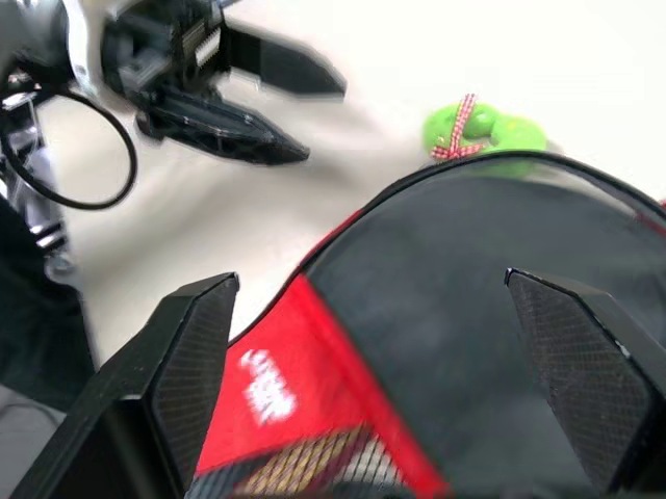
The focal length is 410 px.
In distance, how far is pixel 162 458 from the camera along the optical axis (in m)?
0.064

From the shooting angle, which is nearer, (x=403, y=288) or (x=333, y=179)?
(x=403, y=288)

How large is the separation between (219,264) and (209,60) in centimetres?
12.8

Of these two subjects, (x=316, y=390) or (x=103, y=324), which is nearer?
(x=316, y=390)

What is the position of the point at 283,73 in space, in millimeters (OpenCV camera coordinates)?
(-23, -92, 214)

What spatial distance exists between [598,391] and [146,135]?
220mm

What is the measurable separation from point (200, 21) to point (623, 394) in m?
0.214

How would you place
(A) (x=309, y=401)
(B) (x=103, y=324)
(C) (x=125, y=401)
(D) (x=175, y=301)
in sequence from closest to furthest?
(C) (x=125, y=401) → (D) (x=175, y=301) → (A) (x=309, y=401) → (B) (x=103, y=324)

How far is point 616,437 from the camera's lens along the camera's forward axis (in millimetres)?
65

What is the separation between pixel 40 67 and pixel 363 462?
0.241 m

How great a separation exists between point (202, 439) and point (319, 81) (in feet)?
0.602

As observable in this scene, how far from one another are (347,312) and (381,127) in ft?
0.540

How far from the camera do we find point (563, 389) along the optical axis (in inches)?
3.19

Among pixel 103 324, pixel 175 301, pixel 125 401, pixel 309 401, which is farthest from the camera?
pixel 103 324

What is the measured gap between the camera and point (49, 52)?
19.7 centimetres

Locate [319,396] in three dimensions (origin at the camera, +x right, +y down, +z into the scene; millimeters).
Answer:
(-3, 66, 182)

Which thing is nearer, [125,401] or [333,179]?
[125,401]

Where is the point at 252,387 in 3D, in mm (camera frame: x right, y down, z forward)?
(-35, 64, 189)

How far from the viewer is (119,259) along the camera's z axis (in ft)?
1.007

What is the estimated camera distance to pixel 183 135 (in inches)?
7.97

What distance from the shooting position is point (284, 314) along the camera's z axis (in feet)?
0.669

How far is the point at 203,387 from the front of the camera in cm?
7.9

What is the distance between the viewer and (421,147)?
28.7 centimetres
